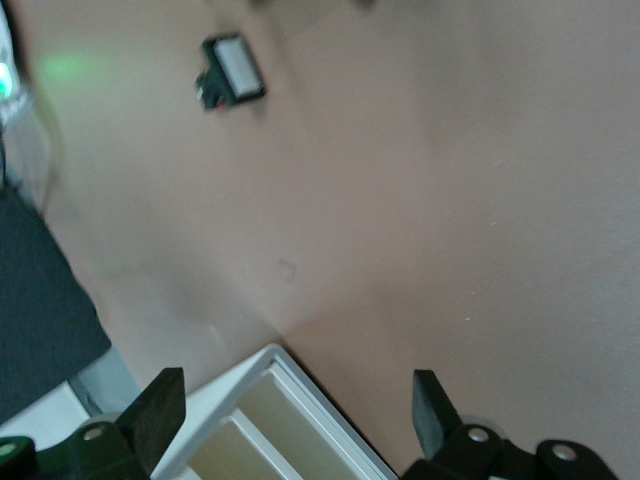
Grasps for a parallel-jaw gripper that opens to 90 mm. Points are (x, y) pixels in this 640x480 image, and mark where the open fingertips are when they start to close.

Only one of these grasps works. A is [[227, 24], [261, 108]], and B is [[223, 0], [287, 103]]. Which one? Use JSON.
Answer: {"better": "A", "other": "slips"}

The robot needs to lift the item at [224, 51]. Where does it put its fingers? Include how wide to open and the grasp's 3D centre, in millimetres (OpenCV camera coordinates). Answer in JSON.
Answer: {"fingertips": [[212, 17], [275, 115]], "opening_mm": 88, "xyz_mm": [-62, -139, 302]}

